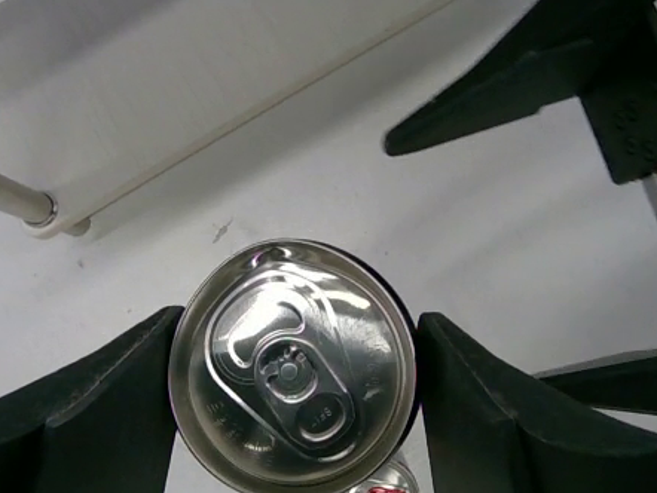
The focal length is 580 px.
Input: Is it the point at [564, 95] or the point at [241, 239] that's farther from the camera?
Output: The point at [241, 239].
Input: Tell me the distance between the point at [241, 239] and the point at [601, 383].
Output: 38.9 centimetres.
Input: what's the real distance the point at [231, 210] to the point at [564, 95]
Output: 35.7 centimetres.
